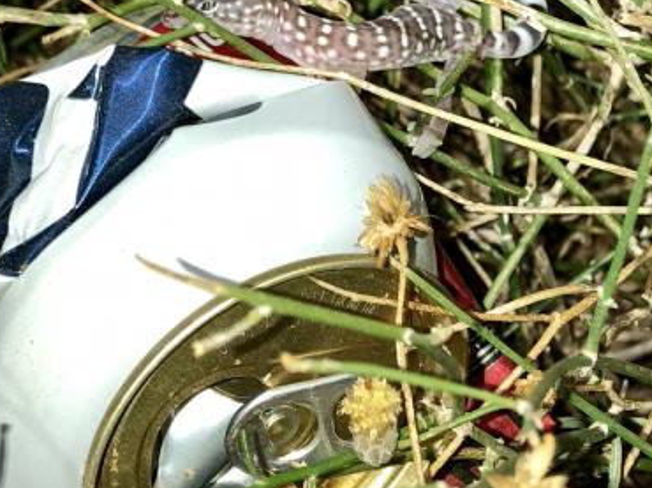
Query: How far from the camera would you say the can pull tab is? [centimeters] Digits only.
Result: 24.9
